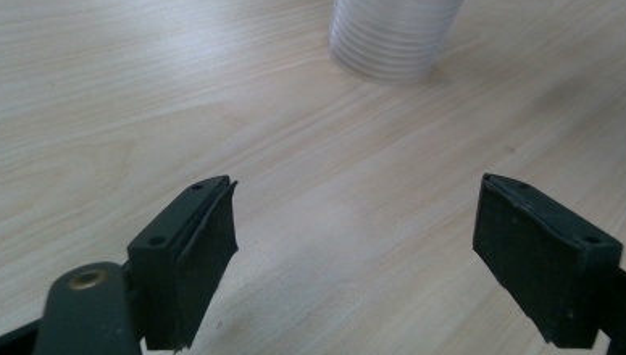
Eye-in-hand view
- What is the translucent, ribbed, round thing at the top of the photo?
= It looks like a clear plastic cup, or a stack of them, with its upper part out of view.
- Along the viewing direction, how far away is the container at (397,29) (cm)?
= 18.5
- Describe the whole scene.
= Two black gripper jaws reach in from the lower left and lower right over a pale wood-grain surface. A translucent, ribbed plastic item stands at the top, cut off by the edge of the photo. The space between the jaws is empty.
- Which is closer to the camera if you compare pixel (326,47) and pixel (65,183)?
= pixel (65,183)
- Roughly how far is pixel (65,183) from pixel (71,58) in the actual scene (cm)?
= 8.1
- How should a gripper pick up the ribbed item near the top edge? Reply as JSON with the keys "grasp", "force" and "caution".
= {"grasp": "close the jaws on opposite sides of its round wall", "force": "gentle", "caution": "thin plastic may bend or crush, and the top is out of view"}
